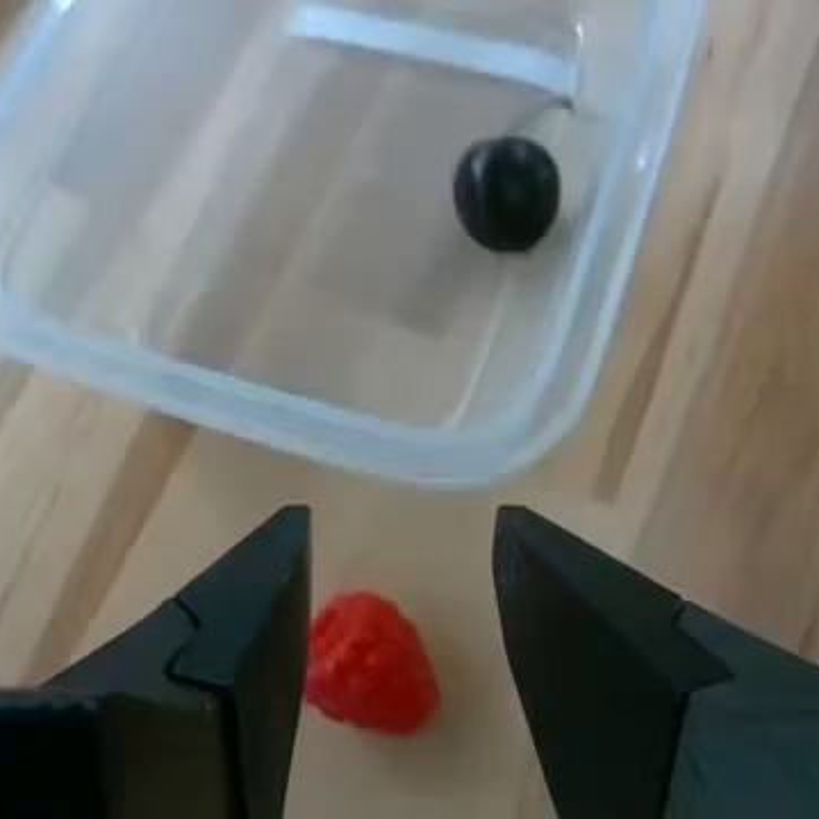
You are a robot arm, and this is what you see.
<question>Under 1 in from my fingertips to the tupperware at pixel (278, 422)?</question>
<answer>no</answer>
<question>Is the red berry on the gripper's line, within 0.5 in?</question>
<answer>no</answer>
